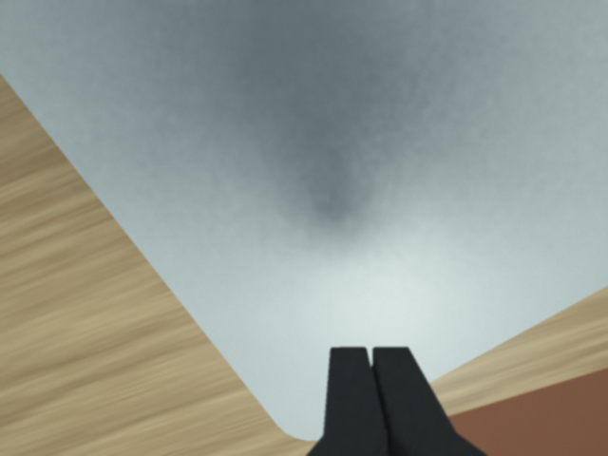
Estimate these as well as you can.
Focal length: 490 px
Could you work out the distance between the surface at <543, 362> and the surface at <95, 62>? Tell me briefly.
~0.153m

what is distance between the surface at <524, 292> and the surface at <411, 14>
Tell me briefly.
About 0.082m apart.

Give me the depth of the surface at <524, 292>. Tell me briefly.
0.140m, roughly.

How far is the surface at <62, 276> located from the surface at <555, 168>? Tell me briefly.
Straight line: 0.144m.

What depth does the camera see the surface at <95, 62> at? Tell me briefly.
Around 0.130m.

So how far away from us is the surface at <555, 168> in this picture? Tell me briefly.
Depth: 0.131m.

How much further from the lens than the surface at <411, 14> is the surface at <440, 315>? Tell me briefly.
Roughly 0.021m.

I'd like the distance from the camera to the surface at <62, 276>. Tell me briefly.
Approximately 0.147m.

